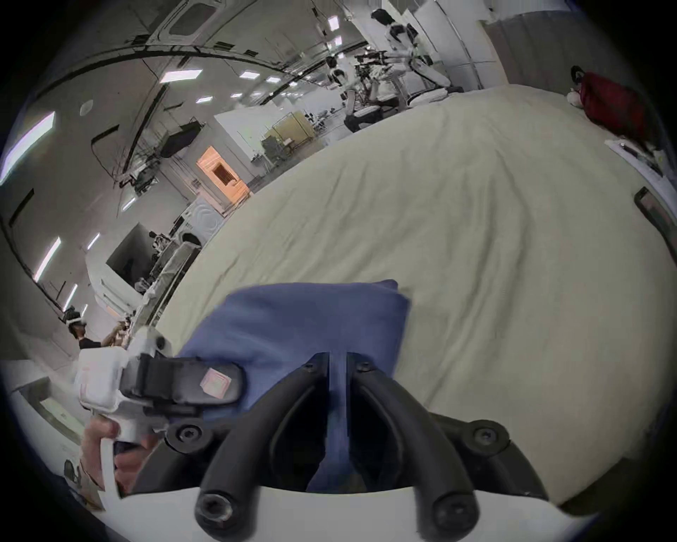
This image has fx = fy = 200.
distance camera to pixel (457, 147) = 0.265 m
pixel (384, 177) to pixel (189, 191) dist = 8.423 m
farther from camera (pixel (384, 177) vs pixel (423, 380)) = Pixel (384, 177)
pixel (512, 228) or pixel (189, 191) in front = Pixel (512, 228)
measured depth of pixel (501, 338) = 0.097 m
camera range to pixel (194, 206) = 2.266 m
Euclidean distance pixel (457, 147) to pixel (501, 338) = 0.325 m
